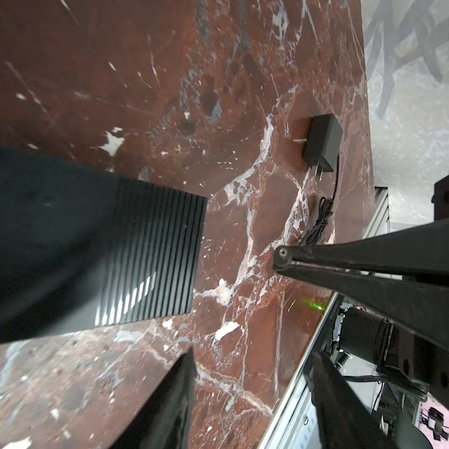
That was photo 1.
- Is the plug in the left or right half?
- right
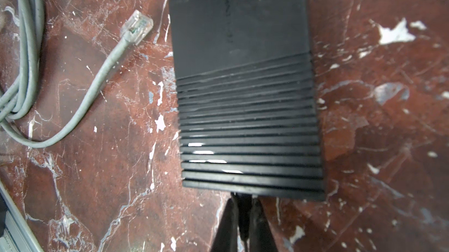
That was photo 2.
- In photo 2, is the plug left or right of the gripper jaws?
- left
